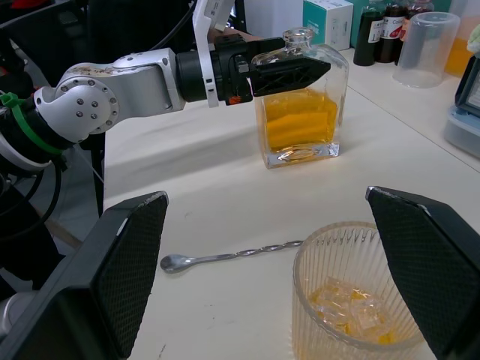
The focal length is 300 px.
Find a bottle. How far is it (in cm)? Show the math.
Position in the image: (370, 29)
Edge pixels: (358, 30), (380, 34)
Size in the image = √((380 - 358)² + (34 - 30)²) = 22 px
Real size ≈ 3.7 cm
Depth = focal length × real size / size in the image = 300 × 3.7 / 22 = 50.5 cm
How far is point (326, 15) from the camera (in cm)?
54.4
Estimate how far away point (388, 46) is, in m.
0.51
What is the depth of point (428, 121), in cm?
39.4
